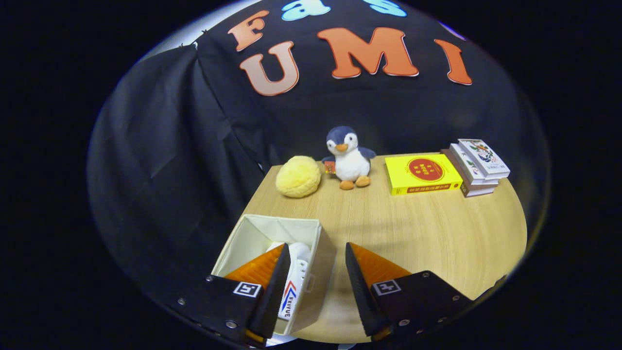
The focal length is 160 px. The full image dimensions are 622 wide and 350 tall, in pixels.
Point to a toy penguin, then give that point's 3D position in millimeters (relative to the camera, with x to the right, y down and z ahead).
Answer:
(349, 158), at (107, -86, 502)

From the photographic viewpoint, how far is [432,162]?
0.480 meters

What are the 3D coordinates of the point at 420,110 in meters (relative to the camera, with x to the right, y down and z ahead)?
(0.440, -0.346, 0.505)

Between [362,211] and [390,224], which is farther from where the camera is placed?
[362,211]

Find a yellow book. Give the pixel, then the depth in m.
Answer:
(422, 173), 0.452 m

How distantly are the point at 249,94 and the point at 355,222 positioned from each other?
34.26 inches

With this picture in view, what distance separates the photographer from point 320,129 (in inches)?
29.53

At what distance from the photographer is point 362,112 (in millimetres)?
613

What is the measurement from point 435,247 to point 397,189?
0.235m

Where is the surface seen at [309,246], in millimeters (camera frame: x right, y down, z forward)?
(-17, 185, 365)

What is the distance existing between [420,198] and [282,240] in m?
0.432

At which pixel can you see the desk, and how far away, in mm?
(437, 233), 310 mm

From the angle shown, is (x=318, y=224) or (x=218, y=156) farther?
(x=218, y=156)

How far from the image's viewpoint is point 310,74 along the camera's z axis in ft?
1.775

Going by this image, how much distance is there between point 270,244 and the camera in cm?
39.7

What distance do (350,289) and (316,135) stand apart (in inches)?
29.68

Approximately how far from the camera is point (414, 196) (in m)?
0.435

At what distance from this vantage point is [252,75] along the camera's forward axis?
591 millimetres

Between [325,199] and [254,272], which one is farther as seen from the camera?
[325,199]

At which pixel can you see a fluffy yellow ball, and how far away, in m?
(298, 176), 0.513 m

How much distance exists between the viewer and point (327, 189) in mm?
569

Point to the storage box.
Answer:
(252, 228)
